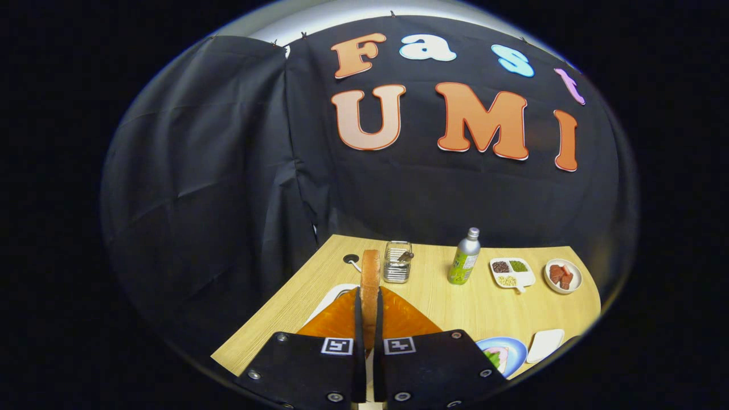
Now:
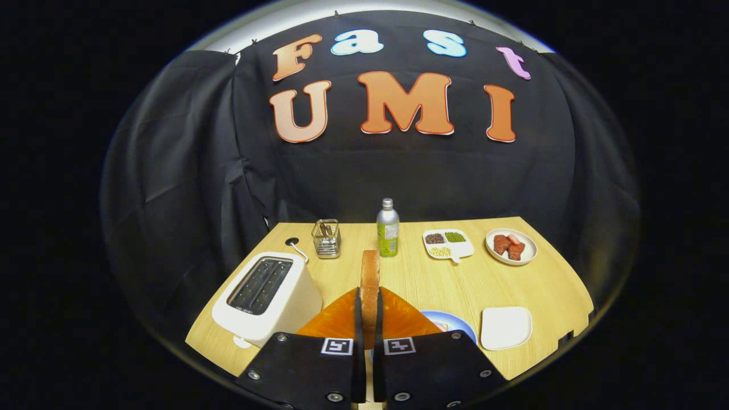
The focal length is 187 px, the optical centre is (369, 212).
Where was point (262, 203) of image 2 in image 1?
[313, 210]
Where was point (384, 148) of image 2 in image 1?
[458, 167]
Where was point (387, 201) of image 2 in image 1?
[473, 231]
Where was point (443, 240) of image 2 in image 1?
[508, 269]
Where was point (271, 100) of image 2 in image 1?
[333, 99]
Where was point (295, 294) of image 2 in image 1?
hidden
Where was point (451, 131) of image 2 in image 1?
[526, 156]
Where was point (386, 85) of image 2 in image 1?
[466, 99]
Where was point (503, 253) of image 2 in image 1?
[557, 282]
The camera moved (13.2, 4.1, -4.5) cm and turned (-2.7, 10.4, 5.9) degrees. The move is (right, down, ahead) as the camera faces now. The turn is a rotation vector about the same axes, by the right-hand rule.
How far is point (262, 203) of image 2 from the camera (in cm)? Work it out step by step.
In image 1: (313, 210)
Lens distortion: too large to triangulate
Estimated depth: about 90.0 cm
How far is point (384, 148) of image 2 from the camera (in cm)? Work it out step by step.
In image 1: (458, 167)
Lens distortion: too large to triangulate
Estimated depth: about 69.0 cm
